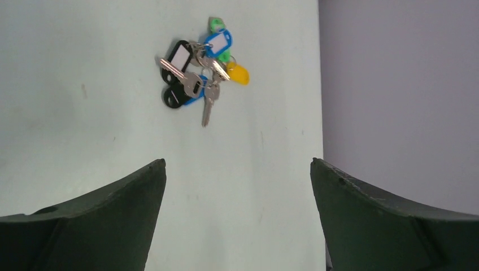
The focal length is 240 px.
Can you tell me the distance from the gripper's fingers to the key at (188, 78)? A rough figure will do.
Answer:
0.14m
